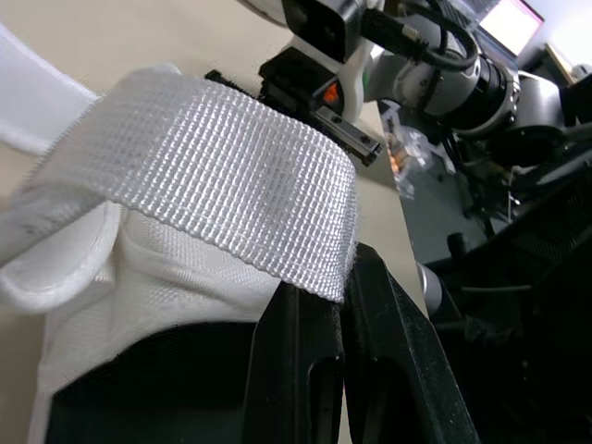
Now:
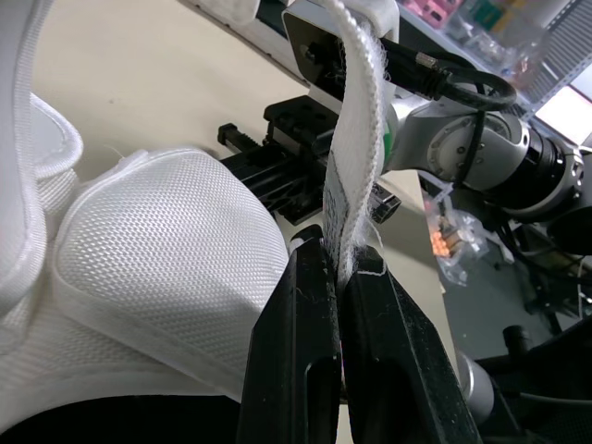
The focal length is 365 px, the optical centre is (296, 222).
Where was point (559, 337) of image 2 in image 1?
[491, 240]
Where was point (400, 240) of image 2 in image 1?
[367, 172]
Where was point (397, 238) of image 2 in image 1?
[364, 170]
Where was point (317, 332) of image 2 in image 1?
on the gripper
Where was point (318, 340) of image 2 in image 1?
on the gripper
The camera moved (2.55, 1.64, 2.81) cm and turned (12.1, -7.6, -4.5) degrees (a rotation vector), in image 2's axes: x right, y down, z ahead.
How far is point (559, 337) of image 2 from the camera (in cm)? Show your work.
Match in image 1: (491, 240)
Lens distortion: small
Without the rotation = (491, 240) rotated by (-12.1, 7.6, 4.5) degrees = (563, 344)
Shift in y = 344 − 337 = 7 px, too small to triangulate
Estimated depth ≈ 52.4 cm
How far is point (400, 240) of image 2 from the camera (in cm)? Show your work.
Match in image 1: (367, 172)
Lens distortion: small
Without the rotation = (367, 172) rotated by (-12.1, 7.6, 4.5) degrees = (419, 257)
Shift in x = 419 − 400 = 19 px
Pixels from centre = 419 − 296 = 123 px
Depth = (focal length × move right − pixels from centre × move ahead) / shift = (365 × 2.55 − 123 × 2.81) / 19 = (930.75 − 345.63) / 19 = 585.12 / 19 = 30.8 cm
